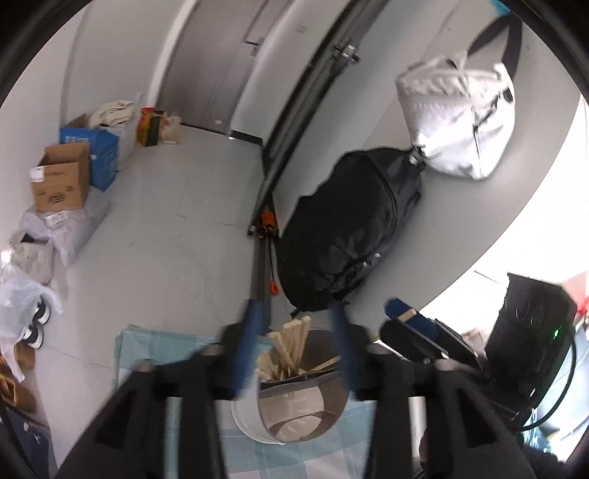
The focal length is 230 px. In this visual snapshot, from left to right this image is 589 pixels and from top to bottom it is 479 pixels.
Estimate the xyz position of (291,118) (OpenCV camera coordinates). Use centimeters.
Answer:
(-2.3, -110.6, 166.7)

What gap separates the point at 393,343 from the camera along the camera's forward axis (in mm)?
130

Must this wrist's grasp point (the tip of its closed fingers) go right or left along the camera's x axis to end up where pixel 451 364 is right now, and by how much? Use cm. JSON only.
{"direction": "right", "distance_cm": 6.2}

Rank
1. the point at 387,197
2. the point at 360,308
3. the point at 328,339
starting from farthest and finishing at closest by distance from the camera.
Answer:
the point at 360,308 → the point at 387,197 → the point at 328,339

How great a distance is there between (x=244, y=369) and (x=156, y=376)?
0.118ft

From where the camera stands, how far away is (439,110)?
23.7 cm

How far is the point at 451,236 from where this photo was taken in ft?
1.211

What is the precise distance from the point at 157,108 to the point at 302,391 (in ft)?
8.344

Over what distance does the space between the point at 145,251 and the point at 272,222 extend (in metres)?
0.655

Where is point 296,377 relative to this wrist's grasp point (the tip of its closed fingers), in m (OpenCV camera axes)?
(0.003, 0.088, 0.066)

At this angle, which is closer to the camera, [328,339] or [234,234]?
[328,339]

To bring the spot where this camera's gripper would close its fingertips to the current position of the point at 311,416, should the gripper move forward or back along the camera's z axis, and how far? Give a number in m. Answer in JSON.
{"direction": "forward", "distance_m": 0.085}

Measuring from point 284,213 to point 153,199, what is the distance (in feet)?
2.379

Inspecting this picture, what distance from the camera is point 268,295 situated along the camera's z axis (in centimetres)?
93.0

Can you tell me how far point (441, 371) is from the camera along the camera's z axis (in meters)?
0.062

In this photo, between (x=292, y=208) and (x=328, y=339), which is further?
(x=292, y=208)

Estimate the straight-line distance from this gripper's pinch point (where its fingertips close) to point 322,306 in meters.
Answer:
0.464

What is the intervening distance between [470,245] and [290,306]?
0.710 m

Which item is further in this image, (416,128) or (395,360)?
(416,128)

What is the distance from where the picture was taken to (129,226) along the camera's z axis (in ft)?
2.732

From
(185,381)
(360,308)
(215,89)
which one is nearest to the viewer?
(185,381)

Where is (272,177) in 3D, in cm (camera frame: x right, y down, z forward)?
(-9.5, -32.8, 96.6)

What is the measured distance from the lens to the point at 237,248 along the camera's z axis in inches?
41.94

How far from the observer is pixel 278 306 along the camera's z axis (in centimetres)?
91.5

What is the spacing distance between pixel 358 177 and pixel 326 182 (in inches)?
3.97

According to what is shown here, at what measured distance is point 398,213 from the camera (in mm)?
406

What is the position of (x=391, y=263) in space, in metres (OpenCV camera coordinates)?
(0.231, 0.029, 0.505)
